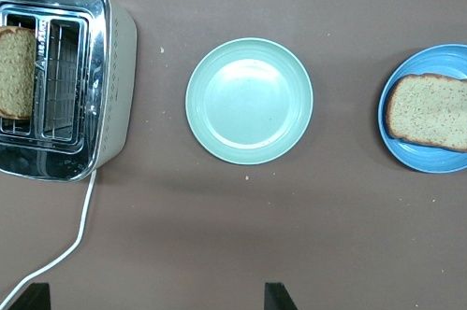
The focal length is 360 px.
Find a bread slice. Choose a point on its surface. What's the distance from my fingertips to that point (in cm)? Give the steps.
Where the fingertips would meet: at (159, 290), depth ≈ 16.4 cm
Bread slice: at (7, 47), depth ≈ 39.8 cm
Ahead = object depth − fingertip depth = 39.8 − 16.4 = 23.4 cm
Right of the fingertips ≈ -18.3 cm
Down from the fingertips ≈ -18.0 cm
Straight-line distance = √(ahead² + right² + down²) = √(23.4² + (-18.3)² + (-18.0)²) = 34.7 cm
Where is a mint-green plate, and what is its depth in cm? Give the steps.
Pixel: (248, 98)
Opposite edges: (185, 101), (312, 101)
Size in pixels = 312 − 185 = 127 px
Actual size ≈ 19.7 cm
Depth = focal length × actual size ÷ size in pixels = 360 × 19.7 ÷ 127 = 55.8 cm
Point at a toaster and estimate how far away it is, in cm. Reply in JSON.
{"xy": [76, 128], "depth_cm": 43.3}
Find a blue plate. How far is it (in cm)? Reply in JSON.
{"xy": [452, 60], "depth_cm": 55.3}
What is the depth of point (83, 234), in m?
0.648
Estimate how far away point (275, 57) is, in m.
0.563
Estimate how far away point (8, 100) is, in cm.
41.5
